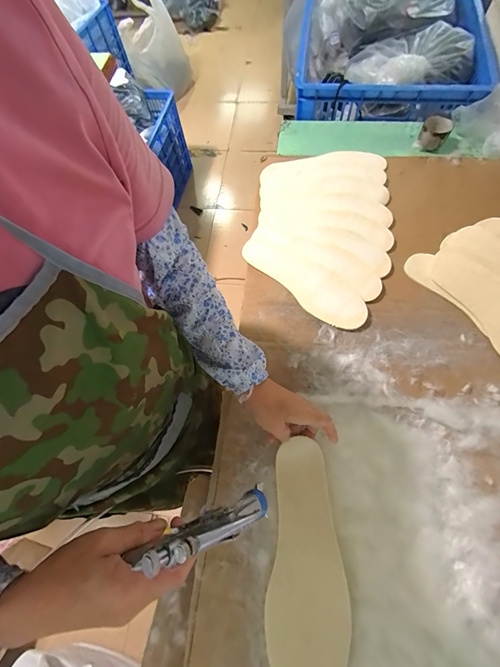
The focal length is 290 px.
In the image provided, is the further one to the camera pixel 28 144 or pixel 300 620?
pixel 300 620

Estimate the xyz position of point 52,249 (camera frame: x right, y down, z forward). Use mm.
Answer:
(-112, -48, 162)

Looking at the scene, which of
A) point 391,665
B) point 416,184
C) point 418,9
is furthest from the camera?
point 418,9

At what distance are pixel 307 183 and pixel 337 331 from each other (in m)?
0.360

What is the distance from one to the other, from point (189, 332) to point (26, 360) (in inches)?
8.18

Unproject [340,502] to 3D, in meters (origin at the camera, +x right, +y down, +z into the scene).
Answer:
(0.117, 0.219, 0.370)

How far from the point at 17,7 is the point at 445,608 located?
0.600m

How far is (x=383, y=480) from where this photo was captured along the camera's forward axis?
0.377m

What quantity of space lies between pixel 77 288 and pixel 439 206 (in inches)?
27.93

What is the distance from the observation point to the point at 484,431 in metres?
0.370

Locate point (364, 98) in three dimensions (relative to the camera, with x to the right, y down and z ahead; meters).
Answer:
(0.284, -0.581, 0.708)

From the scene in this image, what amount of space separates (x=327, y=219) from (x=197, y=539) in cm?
58.5

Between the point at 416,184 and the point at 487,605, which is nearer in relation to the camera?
the point at 487,605

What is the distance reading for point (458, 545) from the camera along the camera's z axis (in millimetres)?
342

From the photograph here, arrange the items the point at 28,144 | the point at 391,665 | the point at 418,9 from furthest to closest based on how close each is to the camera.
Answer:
the point at 418,9, the point at 391,665, the point at 28,144

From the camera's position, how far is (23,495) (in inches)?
8.02

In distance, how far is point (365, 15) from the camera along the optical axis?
2.651ft

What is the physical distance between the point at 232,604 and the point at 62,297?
39.8cm

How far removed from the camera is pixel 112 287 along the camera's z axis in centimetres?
20.0

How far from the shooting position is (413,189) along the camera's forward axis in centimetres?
62.1

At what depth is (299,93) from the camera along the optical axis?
0.719 meters

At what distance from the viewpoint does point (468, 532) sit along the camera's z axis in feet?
1.145

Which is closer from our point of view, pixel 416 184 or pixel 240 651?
pixel 240 651
